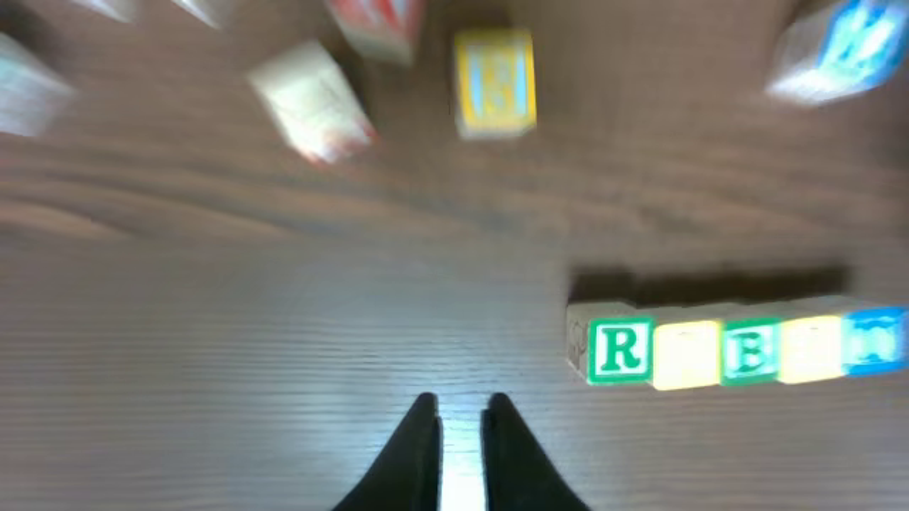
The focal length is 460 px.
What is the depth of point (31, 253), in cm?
20.2
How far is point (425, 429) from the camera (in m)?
0.078
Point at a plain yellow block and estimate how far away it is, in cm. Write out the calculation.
Position in the image: (686, 341)
Opposite edges: (686, 322), (686, 388)
Size in the image = 388 − 322 = 66 px
True size ≈ 3.0 cm
Distance from the camera = focal length × true size ÷ size in the image = 460 × 3.0 ÷ 66 = 20.9 cm
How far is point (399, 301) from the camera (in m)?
0.220
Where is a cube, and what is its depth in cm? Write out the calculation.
Position in the image: (875, 325)
Opposite edges: (874, 310), (874, 374)
Size in the image = 374 − 310 = 64 px
True size ≈ 3.1 cm
Distance from the camera = focal length × true size ÷ size in the image = 460 × 3.1 ÷ 64 = 22.3 cm
